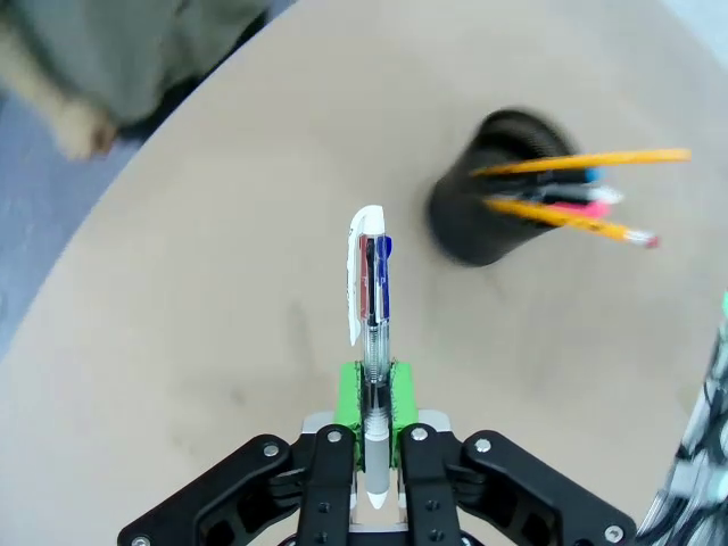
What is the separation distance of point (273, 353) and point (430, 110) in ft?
0.784

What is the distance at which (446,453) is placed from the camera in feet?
0.342

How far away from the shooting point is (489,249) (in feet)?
0.896

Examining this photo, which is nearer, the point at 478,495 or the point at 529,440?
the point at 478,495

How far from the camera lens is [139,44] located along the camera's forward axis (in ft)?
1.367

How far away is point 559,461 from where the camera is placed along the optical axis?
29.9 centimetres

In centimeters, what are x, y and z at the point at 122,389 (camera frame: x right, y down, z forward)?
(-18.1, 8.3, 26.5)

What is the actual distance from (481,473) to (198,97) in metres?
0.342

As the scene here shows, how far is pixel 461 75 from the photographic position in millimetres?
347

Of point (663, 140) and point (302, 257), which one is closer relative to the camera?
point (302, 257)

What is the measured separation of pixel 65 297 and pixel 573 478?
45.1 cm

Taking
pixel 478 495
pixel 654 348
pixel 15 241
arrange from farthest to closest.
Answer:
pixel 15 241, pixel 654 348, pixel 478 495

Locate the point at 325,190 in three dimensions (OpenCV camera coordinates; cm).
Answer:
(-2.9, -6.8, 31.1)

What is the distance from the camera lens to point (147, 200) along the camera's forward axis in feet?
0.954

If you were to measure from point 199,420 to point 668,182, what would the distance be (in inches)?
20.48

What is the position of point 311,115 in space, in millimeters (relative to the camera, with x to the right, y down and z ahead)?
(-43, -134, 320)

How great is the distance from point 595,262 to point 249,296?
0.978ft

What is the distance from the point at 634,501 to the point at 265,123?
1.610 feet

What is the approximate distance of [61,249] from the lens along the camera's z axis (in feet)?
3.509

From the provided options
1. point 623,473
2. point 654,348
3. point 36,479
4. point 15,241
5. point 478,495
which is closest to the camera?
point 478,495

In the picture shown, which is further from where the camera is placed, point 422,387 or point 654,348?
point 654,348

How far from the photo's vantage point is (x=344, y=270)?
0.302 metres

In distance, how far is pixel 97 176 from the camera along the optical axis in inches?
44.15
